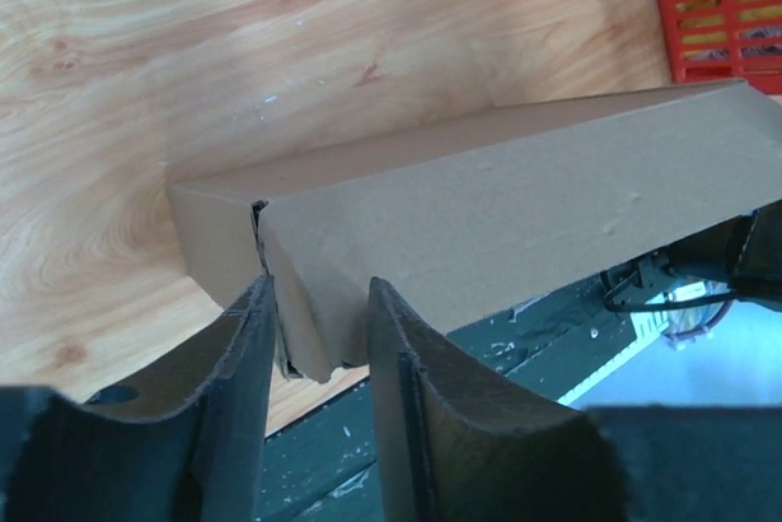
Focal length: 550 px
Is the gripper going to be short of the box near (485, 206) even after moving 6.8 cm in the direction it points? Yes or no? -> no
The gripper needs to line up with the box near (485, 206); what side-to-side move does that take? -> Something like 2 in to the right.
